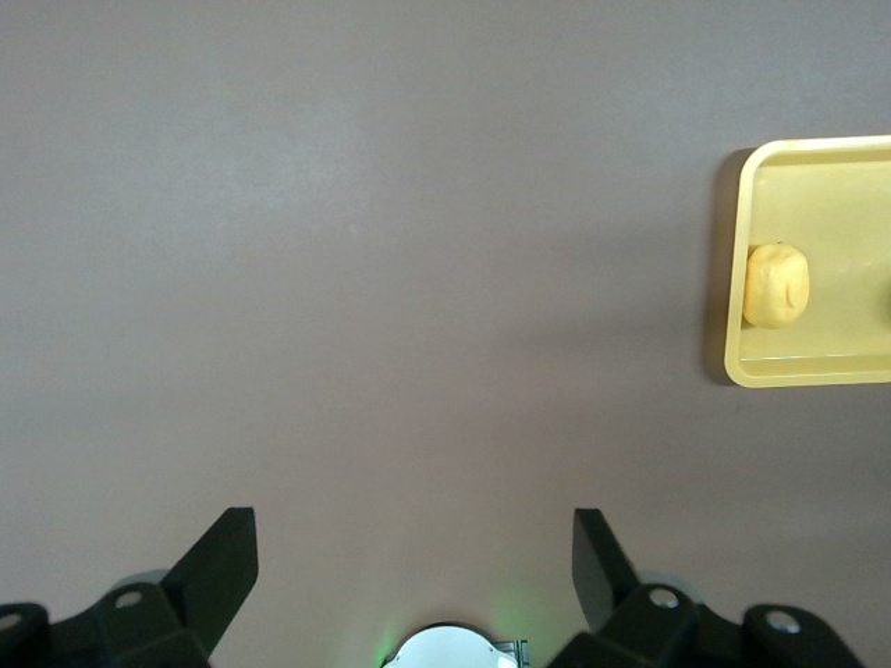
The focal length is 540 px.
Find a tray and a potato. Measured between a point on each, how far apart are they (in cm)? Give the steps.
Tray: at (834, 195), depth ≈ 57.0 cm
Potato: at (776, 284), depth ≈ 55.2 cm
Difference in the image plane ≈ 12.2 cm
Depth difference = 57.0 - 55.2 = 1.8 cm
Distance = sqrt(difference in the image plane^2 + depth difference^2) = sqrt(12.2^2 + 1.8^2) = 12.3 cm
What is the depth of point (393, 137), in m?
0.563
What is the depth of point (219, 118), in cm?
56.1
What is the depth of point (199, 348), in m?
0.620
